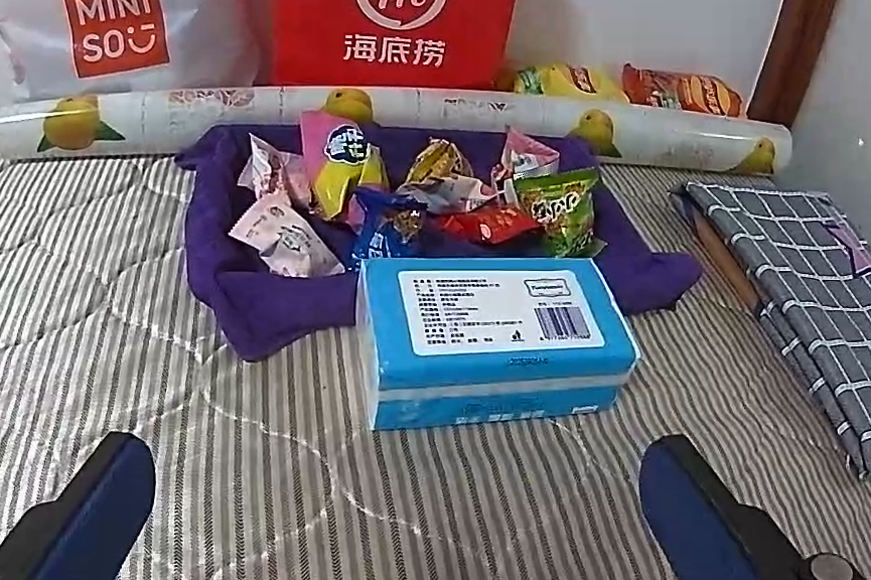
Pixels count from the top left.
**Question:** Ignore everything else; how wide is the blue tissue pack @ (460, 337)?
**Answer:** ~9.6 cm

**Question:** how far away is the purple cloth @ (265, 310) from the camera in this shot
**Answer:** ~37.3 cm

